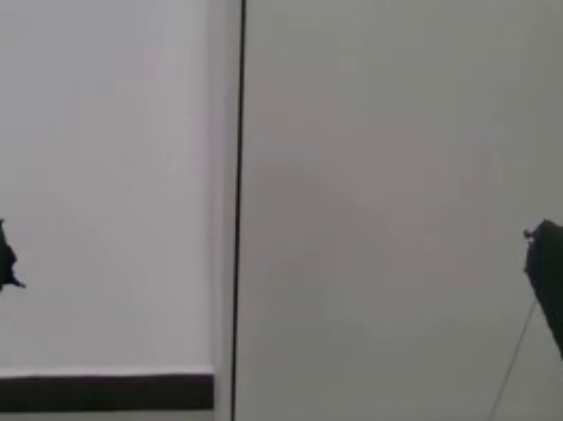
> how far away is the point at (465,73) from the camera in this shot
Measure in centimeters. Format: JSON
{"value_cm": 39.6}
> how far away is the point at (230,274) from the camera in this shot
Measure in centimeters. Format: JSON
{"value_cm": 44.8}
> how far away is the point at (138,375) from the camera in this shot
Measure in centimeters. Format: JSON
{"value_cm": 80.0}
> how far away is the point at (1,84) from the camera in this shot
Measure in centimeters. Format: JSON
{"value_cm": 60.7}
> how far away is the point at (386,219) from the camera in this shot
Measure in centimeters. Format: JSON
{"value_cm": 44.3}
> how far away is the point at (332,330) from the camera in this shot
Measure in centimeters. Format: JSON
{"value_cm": 49.4}
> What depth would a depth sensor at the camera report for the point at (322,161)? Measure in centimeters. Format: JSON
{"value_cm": 41.2}
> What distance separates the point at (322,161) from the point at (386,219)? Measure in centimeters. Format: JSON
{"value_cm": 6.2}
